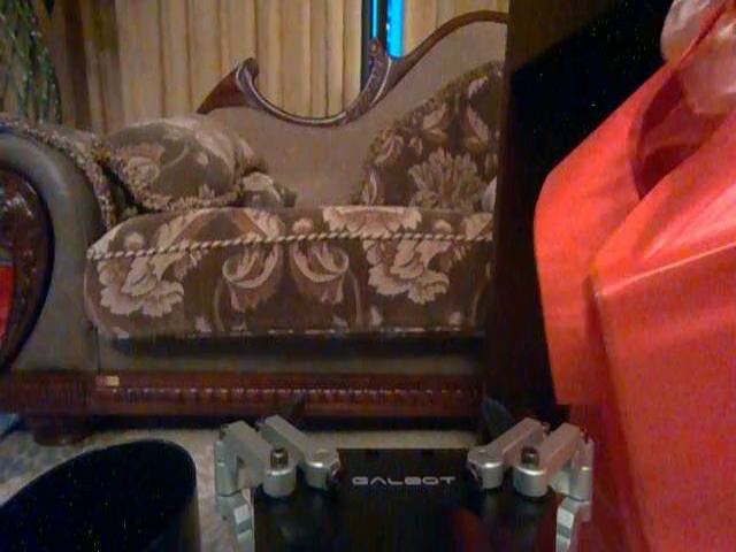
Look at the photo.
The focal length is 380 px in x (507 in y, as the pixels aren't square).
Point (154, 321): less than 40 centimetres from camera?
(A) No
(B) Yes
A
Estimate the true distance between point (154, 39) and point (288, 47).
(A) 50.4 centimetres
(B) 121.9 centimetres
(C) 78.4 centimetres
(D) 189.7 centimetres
C
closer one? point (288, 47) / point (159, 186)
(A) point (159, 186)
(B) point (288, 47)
A
